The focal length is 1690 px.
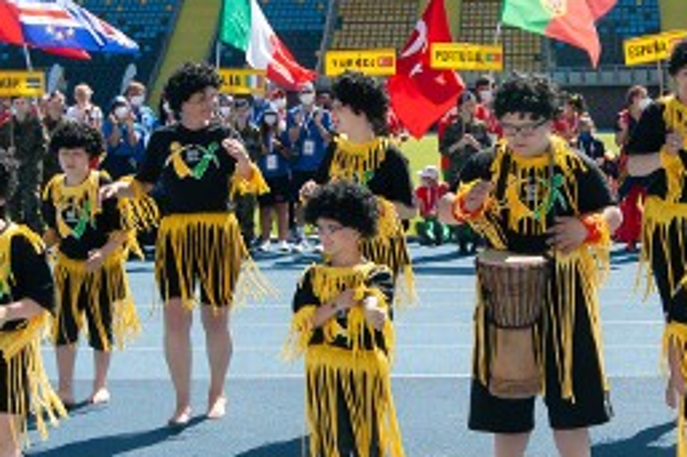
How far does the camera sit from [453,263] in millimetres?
16632

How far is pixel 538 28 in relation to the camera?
521 inches

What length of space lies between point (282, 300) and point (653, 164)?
261 inches

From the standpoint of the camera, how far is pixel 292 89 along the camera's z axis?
20.6m

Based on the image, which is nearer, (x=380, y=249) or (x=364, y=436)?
(x=364, y=436)

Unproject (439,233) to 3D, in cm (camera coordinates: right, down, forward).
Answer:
(108, 6, 1899)

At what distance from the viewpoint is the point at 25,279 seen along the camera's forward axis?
633 centimetres

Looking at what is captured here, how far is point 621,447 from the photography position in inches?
314

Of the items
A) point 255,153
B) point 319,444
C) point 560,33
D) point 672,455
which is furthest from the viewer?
point 255,153

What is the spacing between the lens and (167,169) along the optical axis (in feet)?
28.6

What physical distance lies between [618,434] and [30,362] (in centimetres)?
319

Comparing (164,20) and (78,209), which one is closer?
(78,209)

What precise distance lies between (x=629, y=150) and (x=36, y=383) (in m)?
2.98

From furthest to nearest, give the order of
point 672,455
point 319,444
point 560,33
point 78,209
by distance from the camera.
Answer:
point 560,33 > point 78,209 > point 672,455 > point 319,444

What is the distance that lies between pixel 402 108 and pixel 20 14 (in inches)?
172

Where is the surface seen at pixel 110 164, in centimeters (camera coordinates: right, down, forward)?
(-241, -67, 1784)

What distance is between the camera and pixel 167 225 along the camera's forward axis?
8731 millimetres

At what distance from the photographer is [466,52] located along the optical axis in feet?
56.8

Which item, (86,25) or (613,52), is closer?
(86,25)

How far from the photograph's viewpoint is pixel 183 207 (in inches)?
343

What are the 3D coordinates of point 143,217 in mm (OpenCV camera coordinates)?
(-1110, -61, 9530)

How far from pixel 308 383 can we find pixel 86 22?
42.9 ft

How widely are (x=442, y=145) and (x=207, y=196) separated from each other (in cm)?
931
